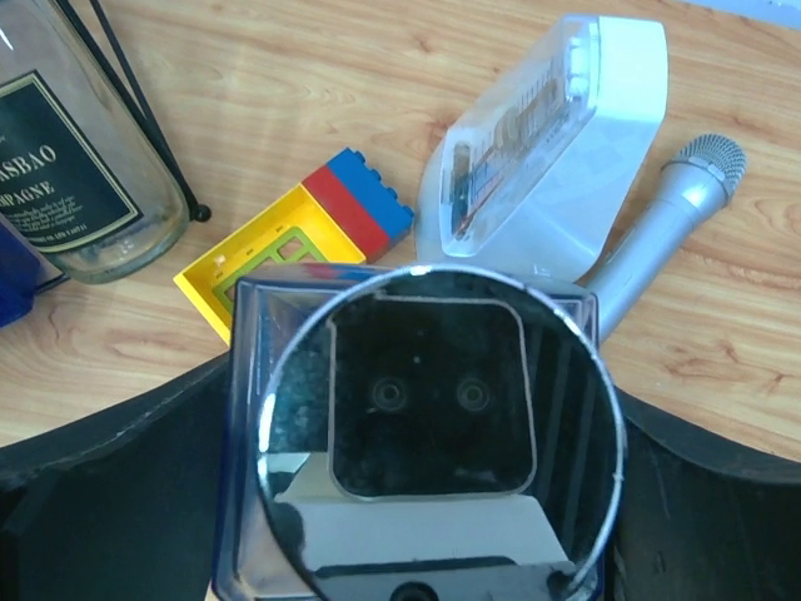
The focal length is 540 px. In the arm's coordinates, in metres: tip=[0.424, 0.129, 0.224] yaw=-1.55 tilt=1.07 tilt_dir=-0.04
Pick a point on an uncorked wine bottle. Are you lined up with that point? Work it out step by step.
Uncorked wine bottle: pixel (6, 97)
Spot straight below the gripper: (398, 362)
Gap right in the picture ≈ -0.170 m
Gap up in the picture ≈ 0.122 m
Picture right, in the arm's axes = (cos(yaw), sin(yaw)) = (cos(-1.55), sin(-1.55)) = (0.021, -1.000)
Picture up, in the arm's axes = (-sin(yaw), cos(yaw)) = (1.000, 0.021)
Move = gap right × picture right + gap up × picture up = -0.170 × (0.021, -1.000) + 0.122 × (1.000, 0.021) = (0.118, 0.173) m
New position = tip + move = (0.424, 0.129) + (0.118, 0.173) = (0.542, 0.302) m
Length of the move = √(0.118² + 0.173²) = 0.209 m
Lined up (within 0.02 m)? 0.209 ≥ 0.02, so no
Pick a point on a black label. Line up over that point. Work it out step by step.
Black label: pixel (6, 134)
Spot straight below the gripper: (398, 362)
Gap right in the picture ≈ -0.173 m
Gap up in the picture ≈ 0.109 m
Picture right, in the arm's axes = (cos(yaw), sin(yaw)) = (cos(-1.55), sin(-1.55)) = (0.021, -1.000)
Picture up, in the arm's axes = (-sin(yaw), cos(yaw)) = (1.000, 0.021)
Move = gap right × picture right + gap up × picture up = -0.173 × (0.021, -1.000) + 0.109 × (1.000, 0.021) = (0.105, 0.175) m
New position = tip + move = (0.424, 0.129) + (0.105, 0.175) = (0.529, 0.304) m
Length of the move = √(0.105² + 0.175²) = 0.204 m
Lined up to begin with (within 0.02 m)? 0.204 ≥ 0.02, so no
